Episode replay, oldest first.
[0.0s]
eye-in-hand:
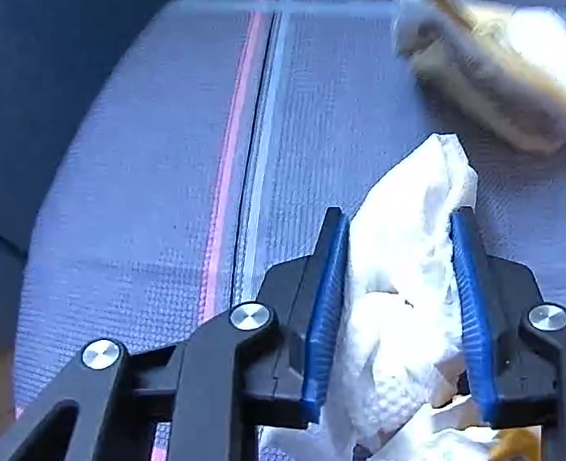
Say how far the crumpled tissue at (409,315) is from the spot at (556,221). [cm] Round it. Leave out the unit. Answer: 7
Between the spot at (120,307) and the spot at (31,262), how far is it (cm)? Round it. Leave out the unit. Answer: 4
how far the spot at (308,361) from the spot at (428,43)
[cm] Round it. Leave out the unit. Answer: 10
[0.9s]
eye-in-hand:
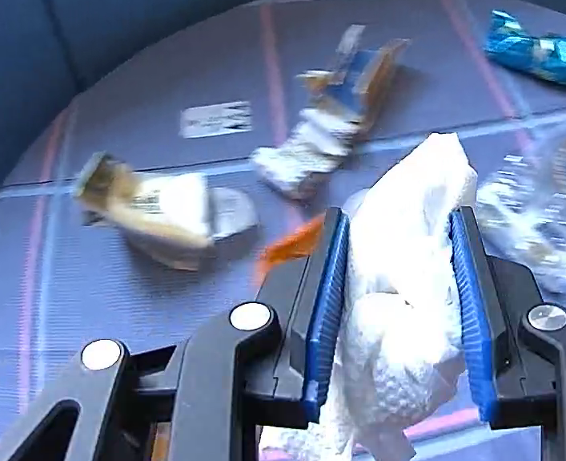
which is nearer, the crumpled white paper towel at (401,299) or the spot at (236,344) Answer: spot at (236,344)
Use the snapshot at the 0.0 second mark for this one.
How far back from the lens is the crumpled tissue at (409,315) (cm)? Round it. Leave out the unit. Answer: 11
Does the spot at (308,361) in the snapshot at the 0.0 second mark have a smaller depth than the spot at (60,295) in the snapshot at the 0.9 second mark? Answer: Yep.
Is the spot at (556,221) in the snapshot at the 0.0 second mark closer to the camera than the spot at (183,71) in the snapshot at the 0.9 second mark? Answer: Yep.
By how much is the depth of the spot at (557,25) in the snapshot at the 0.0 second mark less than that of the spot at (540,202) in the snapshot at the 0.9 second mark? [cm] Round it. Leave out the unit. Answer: 11
